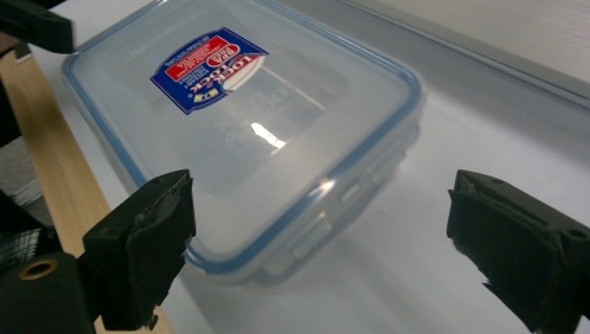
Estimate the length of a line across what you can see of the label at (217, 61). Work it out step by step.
Actual span: about 5.0 cm
Edges: (170, 99), (245, 39)
Span in pixels = sqrt((245 - 170)^2 + (99 - 39)^2) = 96 px
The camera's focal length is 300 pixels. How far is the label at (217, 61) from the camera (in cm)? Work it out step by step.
Distance from the camera = focal length * actual span / span in pixels = 300 * 5.0 / 96 = 15.6 cm
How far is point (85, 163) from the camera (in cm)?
24.0
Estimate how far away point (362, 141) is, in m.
0.116
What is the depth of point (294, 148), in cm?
12.0
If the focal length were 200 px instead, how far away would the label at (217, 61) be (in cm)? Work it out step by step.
Distance from the camera = focal length * actual span / span in pixels = 200 * 5.0 / 96 = 10.4 cm
